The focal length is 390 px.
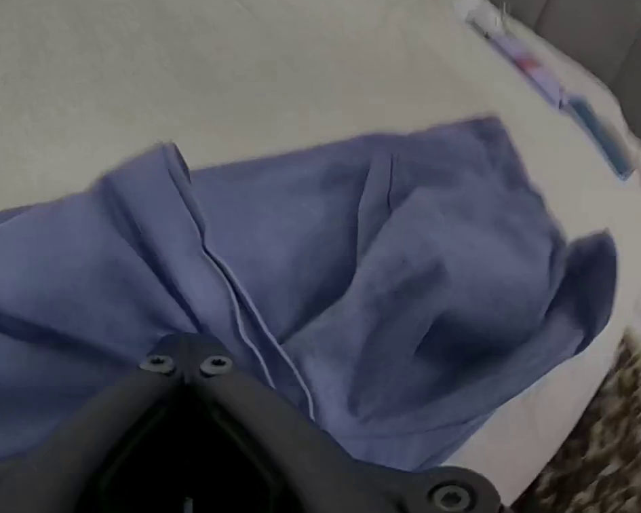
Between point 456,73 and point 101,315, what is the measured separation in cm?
40.3

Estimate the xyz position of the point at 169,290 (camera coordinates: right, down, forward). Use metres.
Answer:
(-0.054, 0.014, 0.134)

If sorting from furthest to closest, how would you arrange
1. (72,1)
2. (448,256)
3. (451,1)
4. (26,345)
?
1. (451,1)
2. (72,1)
3. (448,256)
4. (26,345)

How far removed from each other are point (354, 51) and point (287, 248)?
241 millimetres

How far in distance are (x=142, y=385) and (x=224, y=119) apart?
17.3 centimetres

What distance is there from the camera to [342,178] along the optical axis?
0.20 m

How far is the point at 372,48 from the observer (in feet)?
1.11

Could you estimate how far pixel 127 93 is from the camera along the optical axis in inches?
7.58

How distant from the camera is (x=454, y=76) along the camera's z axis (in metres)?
0.37

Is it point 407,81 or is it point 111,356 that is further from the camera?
point 407,81

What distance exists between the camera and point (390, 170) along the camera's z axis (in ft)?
0.70

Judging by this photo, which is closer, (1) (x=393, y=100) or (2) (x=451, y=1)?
(1) (x=393, y=100)

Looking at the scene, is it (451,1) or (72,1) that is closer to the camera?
(72,1)

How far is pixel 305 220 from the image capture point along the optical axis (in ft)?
0.58

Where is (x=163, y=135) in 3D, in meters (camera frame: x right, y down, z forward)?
(-0.083, -0.065, 0.186)

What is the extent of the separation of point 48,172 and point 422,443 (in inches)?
8.24

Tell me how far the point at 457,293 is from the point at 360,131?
13.2 centimetres

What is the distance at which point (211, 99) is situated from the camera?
216 millimetres

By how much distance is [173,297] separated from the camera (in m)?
0.13

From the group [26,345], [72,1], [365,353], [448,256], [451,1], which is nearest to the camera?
[26,345]

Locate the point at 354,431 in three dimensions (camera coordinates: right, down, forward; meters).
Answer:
(0.017, 0.067, 0.143)

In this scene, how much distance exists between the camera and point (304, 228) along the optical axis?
0.17 meters

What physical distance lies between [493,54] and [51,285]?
0.58m
